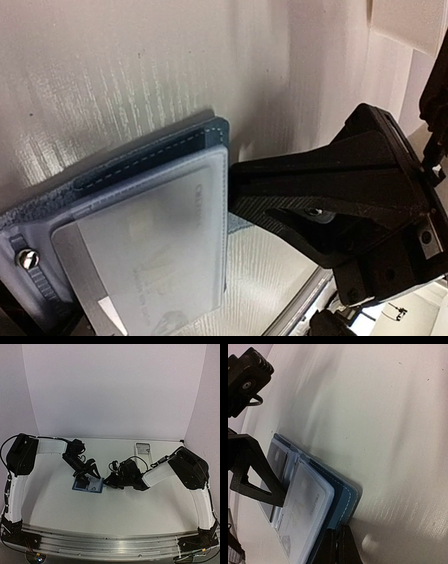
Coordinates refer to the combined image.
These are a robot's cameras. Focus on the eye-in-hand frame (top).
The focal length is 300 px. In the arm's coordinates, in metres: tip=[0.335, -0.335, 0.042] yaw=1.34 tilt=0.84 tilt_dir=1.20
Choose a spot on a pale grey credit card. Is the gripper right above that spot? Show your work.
Pale grey credit card: at (148, 249)
Going straight down, the gripper lands at: (151, 292)
Offset right in the picture ≈ 0.002 m
Offset up in the picture ≈ 0.022 m
Picture right, in the arm's axes = (cos(yaw), sin(yaw)) = (cos(1.34), sin(1.34)) = (0.229, 0.973)
Picture up, in the arm's axes = (-sin(yaw), cos(yaw)) = (-0.973, 0.229)
Move = offset right × picture right + offset up × picture up = 0.002 × (0.229, 0.973) + 0.022 × (-0.973, 0.229) = (-0.021, 0.007) m
New position = tip + move = (0.335, -0.335) + (-0.021, 0.007) = (0.314, -0.328) m
Distance to move = √((-0.021)² + 0.007²) = 0.022 m
Lined up (within 0.02 m)? 0.022 ≥ 0.02, so no
